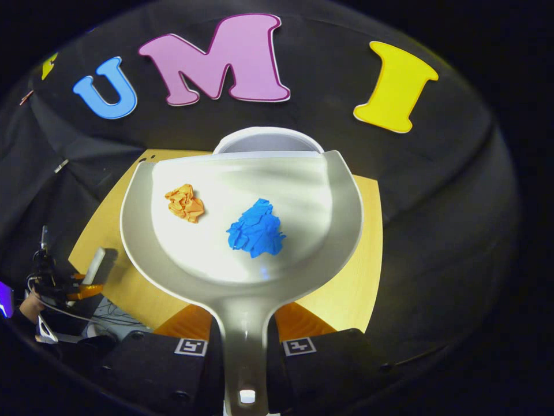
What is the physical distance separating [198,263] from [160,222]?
0.058m

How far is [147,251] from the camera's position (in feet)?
0.375

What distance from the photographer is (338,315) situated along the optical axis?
0.326m

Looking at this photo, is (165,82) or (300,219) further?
(165,82)

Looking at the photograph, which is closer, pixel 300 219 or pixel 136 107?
pixel 300 219

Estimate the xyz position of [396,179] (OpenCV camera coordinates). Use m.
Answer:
(0.406, -0.105, 0.514)

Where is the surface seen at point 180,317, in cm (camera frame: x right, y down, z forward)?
(-5.6, 7.9, 8.4)

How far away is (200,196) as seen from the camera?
0.511ft

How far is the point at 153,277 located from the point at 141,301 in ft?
1.148

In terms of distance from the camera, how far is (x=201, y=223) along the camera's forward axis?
0.486 feet

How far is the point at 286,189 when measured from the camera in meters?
0.165

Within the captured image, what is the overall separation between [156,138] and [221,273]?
639mm

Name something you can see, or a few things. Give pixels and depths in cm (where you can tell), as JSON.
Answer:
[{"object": "white garbage bin", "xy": [268, 139]}, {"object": "grey dustpan", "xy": [311, 190], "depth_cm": 16.7}, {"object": "broom", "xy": [94, 263]}, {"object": "crumpled blue paper", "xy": [255, 230], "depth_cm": 14.8}, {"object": "crumpled orange paper", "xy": [185, 202], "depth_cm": 14.8}, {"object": "desktop", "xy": [360, 271], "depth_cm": 38.7}]

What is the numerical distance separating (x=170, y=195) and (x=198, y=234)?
5.0cm

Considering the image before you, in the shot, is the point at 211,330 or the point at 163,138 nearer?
the point at 211,330

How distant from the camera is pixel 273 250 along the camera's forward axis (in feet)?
0.473

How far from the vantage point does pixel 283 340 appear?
0.072 m

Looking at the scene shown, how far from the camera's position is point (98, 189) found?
53.8cm
